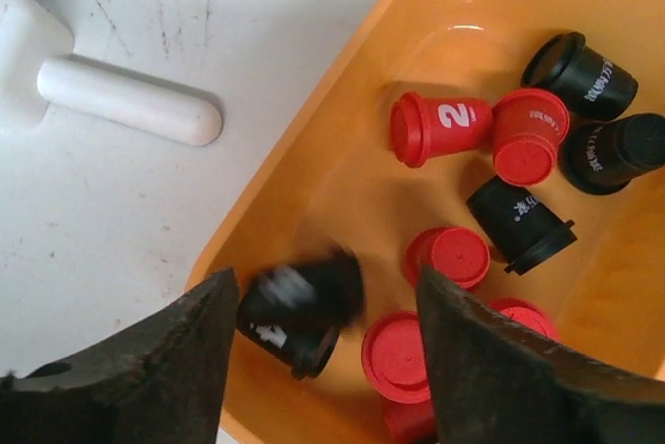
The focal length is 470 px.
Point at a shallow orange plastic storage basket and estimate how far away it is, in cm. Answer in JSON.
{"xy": [315, 148], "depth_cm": 21.2}
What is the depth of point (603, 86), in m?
0.218
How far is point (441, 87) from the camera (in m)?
0.248
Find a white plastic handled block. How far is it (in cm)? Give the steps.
Pixel: (130, 107)
Edge pixels: (39, 72), (222, 128)
Size in the image = sqrt((222 - 39)^2 + (128 - 72)^2) = 191 px
Real size: about 10.4 cm
Distance = focal length * real size / size in the image = 470 * 10.4 / 191 = 25.6 cm
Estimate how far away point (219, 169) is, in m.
0.252
